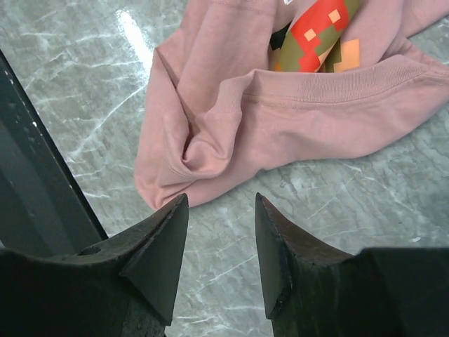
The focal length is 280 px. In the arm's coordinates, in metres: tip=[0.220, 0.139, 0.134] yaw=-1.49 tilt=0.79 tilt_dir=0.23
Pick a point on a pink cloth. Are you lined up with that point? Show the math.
Pink cloth: at (226, 119)
Spot straight below the gripper: (240, 178)
Gap right in the picture ≈ -0.006 m
Gap up in the picture ≈ 0.049 m
Picture right, in the arm's axes = (cos(yaw), sin(yaw)) = (cos(-1.49), sin(-1.49)) = (0.081, -0.997)
Picture up, in the arm's axes = (-sin(yaw), cos(yaw)) = (0.997, 0.081)
Move = gap right × picture right + gap up × picture up = -0.006 × (0.081, -0.997) + 0.049 × (0.997, 0.081) = (0.048, 0.010) m
New position = tip + move = (0.220, 0.139) + (0.048, 0.010) = (0.268, 0.149) m
Distance to move = √(0.048² + 0.010²) = 0.049 m
Lined up (within 0.02 m)? 0.049 ≥ 0.02, so no
